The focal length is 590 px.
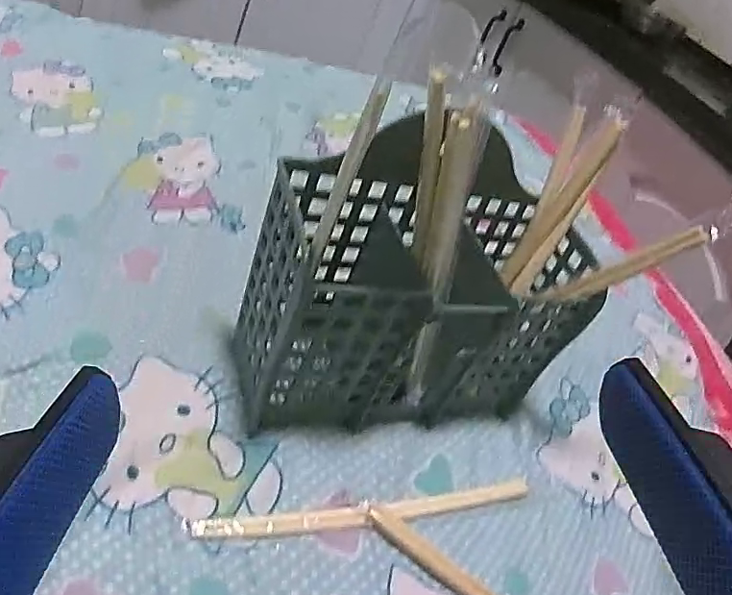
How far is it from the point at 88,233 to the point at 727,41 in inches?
55.33

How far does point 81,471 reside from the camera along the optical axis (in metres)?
0.09

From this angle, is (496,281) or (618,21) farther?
(618,21)

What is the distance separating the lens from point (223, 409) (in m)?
0.30

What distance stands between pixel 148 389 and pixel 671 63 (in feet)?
3.01

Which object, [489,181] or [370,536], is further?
[489,181]

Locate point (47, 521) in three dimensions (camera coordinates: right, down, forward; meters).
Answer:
(-0.049, 0.037, 0.079)

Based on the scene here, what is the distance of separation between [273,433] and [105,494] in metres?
0.10

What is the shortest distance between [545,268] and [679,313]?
0.29 metres

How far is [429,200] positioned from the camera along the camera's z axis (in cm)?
24.5

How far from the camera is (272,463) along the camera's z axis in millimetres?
288

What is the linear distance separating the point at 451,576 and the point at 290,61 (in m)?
0.59

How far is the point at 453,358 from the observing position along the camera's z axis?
12.22 inches

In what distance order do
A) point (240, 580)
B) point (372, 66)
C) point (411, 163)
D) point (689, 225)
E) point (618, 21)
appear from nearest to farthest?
point (240, 580), point (411, 163), point (689, 225), point (618, 21), point (372, 66)

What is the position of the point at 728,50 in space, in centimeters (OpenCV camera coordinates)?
(86.8, -54.9, 111.8)

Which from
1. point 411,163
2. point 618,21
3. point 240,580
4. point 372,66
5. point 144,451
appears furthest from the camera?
point 372,66

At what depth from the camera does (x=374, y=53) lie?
1468mm

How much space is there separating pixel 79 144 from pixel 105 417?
37.8cm

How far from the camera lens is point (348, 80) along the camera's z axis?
674mm

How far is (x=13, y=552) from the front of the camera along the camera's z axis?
0.07m

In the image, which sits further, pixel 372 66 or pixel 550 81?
pixel 372 66

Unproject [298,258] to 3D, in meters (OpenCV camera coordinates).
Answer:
(-0.028, -0.016, 0.244)

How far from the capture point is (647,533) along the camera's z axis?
13.09 inches
